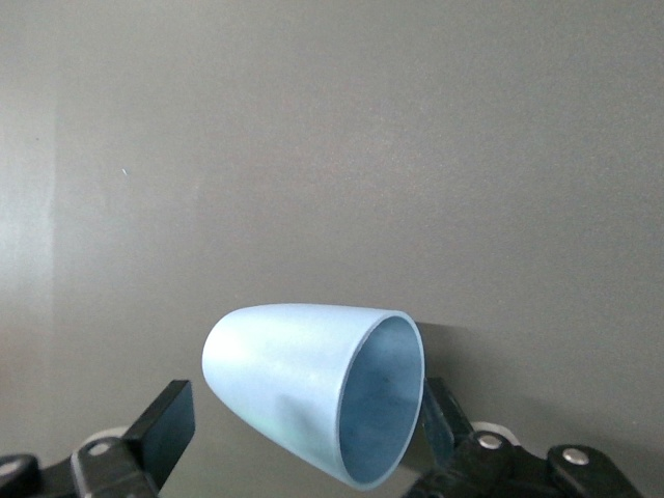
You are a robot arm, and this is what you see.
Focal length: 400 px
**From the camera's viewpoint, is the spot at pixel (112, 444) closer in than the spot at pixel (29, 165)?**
yes

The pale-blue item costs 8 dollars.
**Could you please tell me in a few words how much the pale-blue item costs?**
8 dollars

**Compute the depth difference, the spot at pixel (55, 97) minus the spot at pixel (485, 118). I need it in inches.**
about 9.6 in

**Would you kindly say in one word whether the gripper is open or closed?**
Open

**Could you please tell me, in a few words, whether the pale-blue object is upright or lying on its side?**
Lying on its side

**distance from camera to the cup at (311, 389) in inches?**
about 6.4 in

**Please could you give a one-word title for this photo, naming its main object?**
Cup

